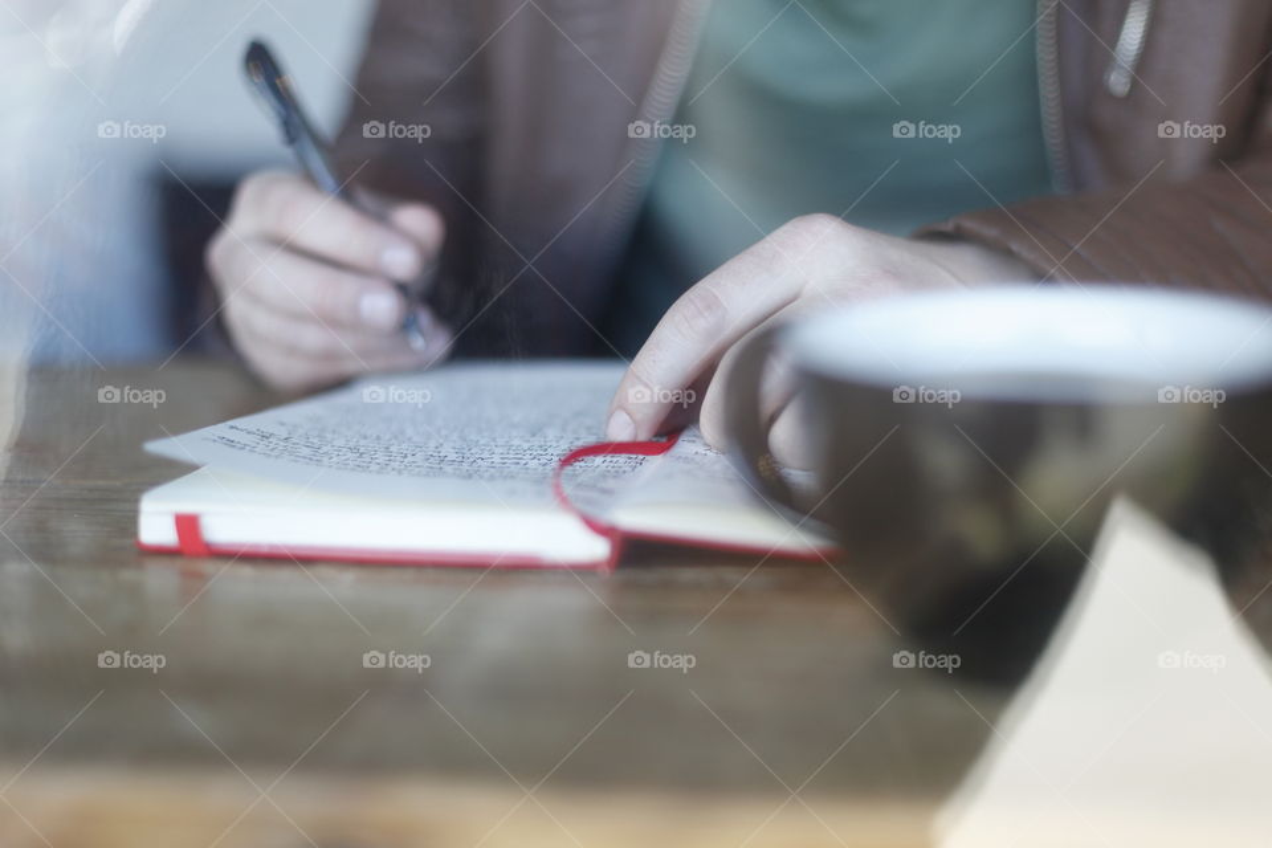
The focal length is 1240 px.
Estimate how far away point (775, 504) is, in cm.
32.3
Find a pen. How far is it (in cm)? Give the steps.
Location: (318, 162)
Edge pixels: (249, 45), (427, 342)
Span in pixels = √((427 − 249)² + (342 − 45)²) = 346 px
True span ≈ 14.1 cm
Depth = focal length × true span ÷ span in pixels = 1240 × 14.1 ÷ 346 = 50.5 cm
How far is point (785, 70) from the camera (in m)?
0.573
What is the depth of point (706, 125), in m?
0.585
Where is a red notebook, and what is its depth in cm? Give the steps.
Location: (456, 478)
Edge pixels: (143, 494), (827, 542)
Span in pixels = √((827 − 143)² + (542 − 494)²) = 686 px
True span ≈ 18.7 cm
Depth = focal length × true span ÷ span in pixels = 1240 × 18.7 ÷ 686 = 33.8 cm
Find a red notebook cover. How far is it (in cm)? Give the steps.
Location: (444, 557)
Edge pixels: (142, 546), (831, 551)
Span in pixels = √((831 − 142)² + (551 − 546)²) = 689 px
True span ≈ 18.3 cm
Depth = focal length × true span ÷ span in pixels = 1240 × 18.3 ÷ 689 = 32.9 cm
